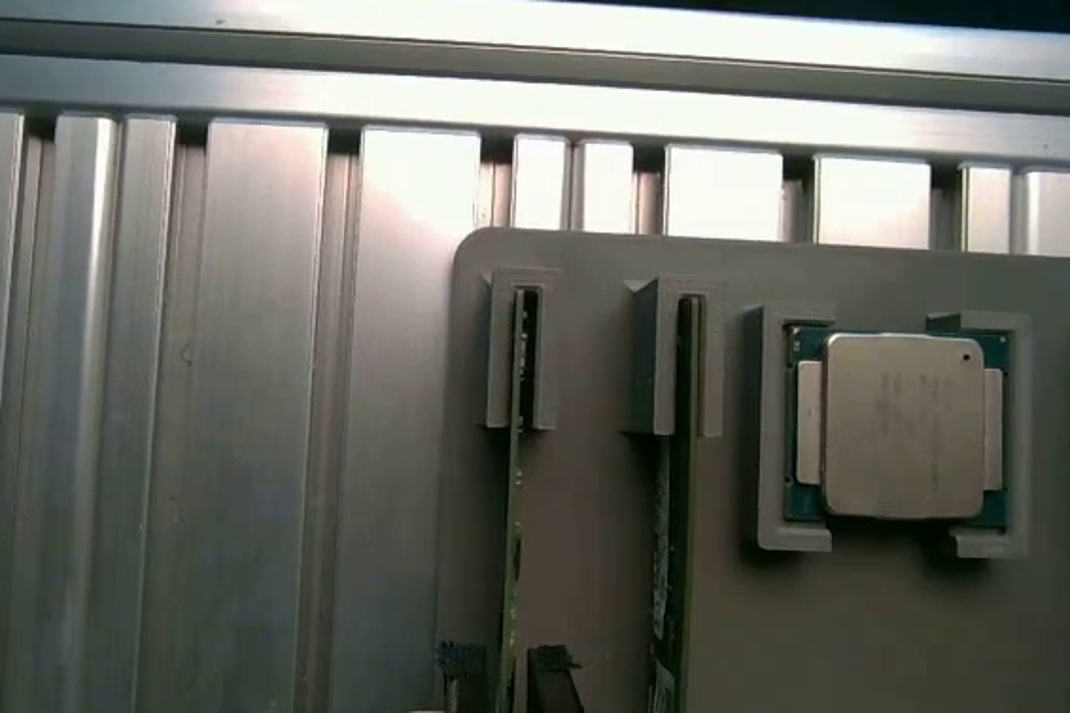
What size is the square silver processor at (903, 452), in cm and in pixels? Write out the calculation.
Actual size ~ 4.2 cm
Edges: (903, 335), (903, 519)
Apparent size = 519 - 335 = 184 px
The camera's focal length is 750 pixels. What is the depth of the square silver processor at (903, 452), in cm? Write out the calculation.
Distance from the camera = focal length * actual size / apparent size = 750 * 4.2 / 184 = 17.1 cm
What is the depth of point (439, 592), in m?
0.184
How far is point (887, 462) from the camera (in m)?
0.170
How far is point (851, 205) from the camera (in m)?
0.195
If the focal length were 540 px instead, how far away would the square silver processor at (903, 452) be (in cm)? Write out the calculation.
Distance from the camera = focal length * actual size / apparent size = 540 * 4.2 / 184 = 12.3 cm
